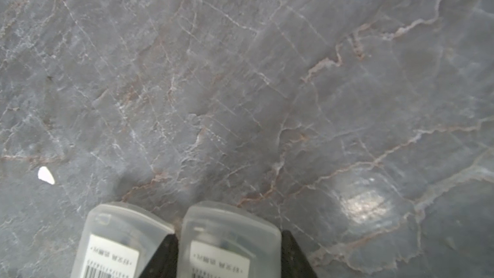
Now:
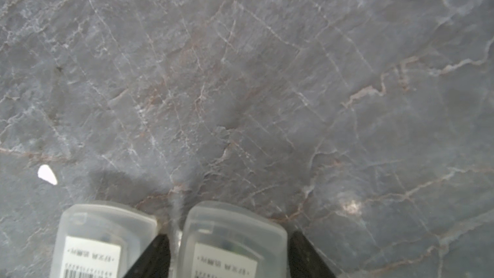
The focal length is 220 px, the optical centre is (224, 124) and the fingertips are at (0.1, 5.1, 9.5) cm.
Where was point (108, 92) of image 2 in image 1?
[92, 94]
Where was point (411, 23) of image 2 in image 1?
out of view
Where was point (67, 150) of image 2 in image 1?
[61, 151]
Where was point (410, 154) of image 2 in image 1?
[374, 120]
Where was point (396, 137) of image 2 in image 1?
[358, 105]
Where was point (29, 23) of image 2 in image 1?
[22, 41]
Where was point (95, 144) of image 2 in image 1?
[84, 142]
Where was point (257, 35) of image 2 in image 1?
[216, 24]
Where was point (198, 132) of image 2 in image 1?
[172, 121]
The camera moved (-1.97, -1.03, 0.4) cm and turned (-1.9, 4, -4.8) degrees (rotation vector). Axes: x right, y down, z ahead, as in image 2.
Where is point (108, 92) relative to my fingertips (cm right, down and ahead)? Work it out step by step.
Same point in image 1: (92, 94)
Lens distortion: small
With the camera's turn undone = (92, 94) rotated by (1.9, -4, 4.8) degrees = (73, 73)
Shift in x = 73 - 108 = -35 px
Pixels from centre = 73 - 224 = -151 px
Depth = (focal length * move right - pixels from centre * move ahead) / shift = (220 * (-1.97) - (-151) * 0.4) / (-35) = (-433.4 - (-60.4)) / (-35) = -373 / (-35) = 10.7 cm
Right of the camera ≈ -5.7 cm
Down from the camera ≈ -1.4 cm
Offset = (right, down, depth) - fingertips = (-5.7, -1.4, 10.7) - (0.1, 5.1, 9.5) = (-5.8, -6.5, 1.2) cm
If I closed now, would that point be between the fingertips? no
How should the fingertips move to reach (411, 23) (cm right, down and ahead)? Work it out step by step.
Same point in image 1: out of view, so can't triangulate
Estimated depth ≈ 8.0 cm
Right of the camera ≈ 6.8 cm
Down from the camera ≈ -3.4 cm
Offset = (right, down, depth) - fingertips = (6.8, -3.4, 8.0) - (0.1, 5.1, 9.5) = (6.7, -8.5, -1.5) cm
If I closed now, would that point be between the fingertips? no
